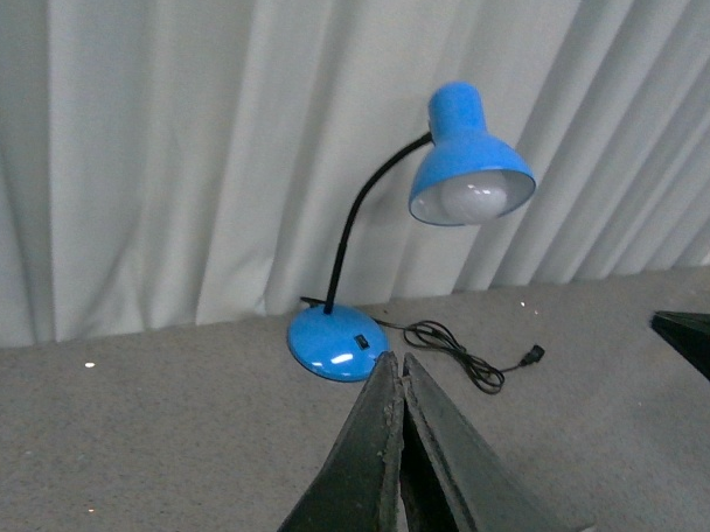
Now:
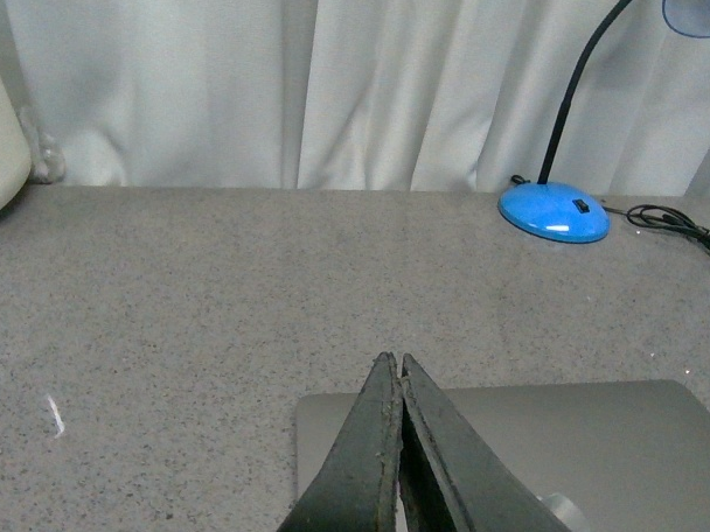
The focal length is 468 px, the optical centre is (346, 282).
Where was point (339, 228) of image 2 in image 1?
[107, 405]
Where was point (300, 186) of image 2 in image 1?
[60, 338]
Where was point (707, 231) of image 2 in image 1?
[464, 349]
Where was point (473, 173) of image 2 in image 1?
[261, 303]
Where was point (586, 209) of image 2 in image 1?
[366, 345]
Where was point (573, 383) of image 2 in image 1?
out of view
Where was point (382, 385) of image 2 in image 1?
on the gripper
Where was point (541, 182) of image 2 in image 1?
[326, 311]
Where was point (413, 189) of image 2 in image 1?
[199, 323]
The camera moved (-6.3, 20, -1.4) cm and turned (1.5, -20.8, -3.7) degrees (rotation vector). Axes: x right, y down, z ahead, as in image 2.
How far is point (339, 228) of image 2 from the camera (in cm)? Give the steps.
Same point in image 1: (107, 405)
Lens distortion: small
Without the rotation = (107, 405) rotated by (-1.5, 20.8, 3.7) degrees = (287, 395)
Parallax in y = 395 − 228 = 167 px
Pixels from centre = 395 − 282 = 113 px
Depth = (focal length × move down − pixels from centre × move ahead) / parallax = (468 × 20 − 113 × (-1.4)) / 167 = (9360 − (-158.2)) / 167 = 9518.2 / 167 = 57.0 cm
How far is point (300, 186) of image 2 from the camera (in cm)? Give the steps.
Same point in image 1: (60, 338)
Lens distortion: small
Without the rotation = (60, 338) rotated by (-1.5, 20.8, 3.7) degrees = (255, 331)
Parallax in y = 331 − 186 = 145 px
Pixels from centre = 331 − 282 = 49 px
Depth = (focal length × move down − pixels from centre × move ahead) / parallax = (468 × 20 − 49 × (-1.4)) / 145 = (9360 − (-68.6)) / 145 = 9428.6 / 145 = 65.0 cm
